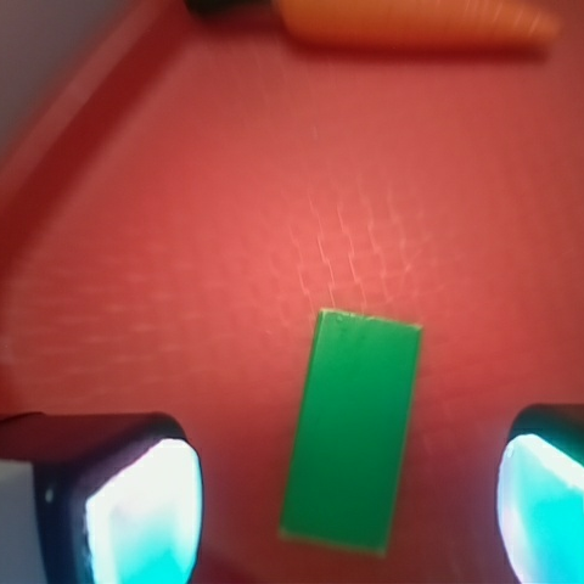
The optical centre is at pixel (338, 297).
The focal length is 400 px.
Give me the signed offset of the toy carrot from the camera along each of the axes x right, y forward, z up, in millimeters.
(26, 132, 95)

